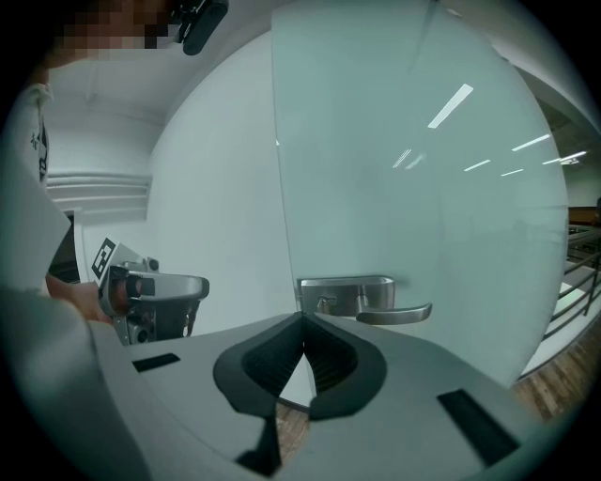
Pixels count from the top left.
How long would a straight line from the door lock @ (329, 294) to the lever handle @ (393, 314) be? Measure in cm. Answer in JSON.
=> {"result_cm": 11}
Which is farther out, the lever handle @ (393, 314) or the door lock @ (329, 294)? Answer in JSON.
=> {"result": "door lock"}
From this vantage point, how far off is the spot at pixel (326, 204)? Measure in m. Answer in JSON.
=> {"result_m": 0.25}
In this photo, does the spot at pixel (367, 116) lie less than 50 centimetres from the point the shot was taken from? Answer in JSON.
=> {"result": true}
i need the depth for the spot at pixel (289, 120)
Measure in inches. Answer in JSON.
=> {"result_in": 10}
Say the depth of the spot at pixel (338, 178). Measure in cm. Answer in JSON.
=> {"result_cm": 24}
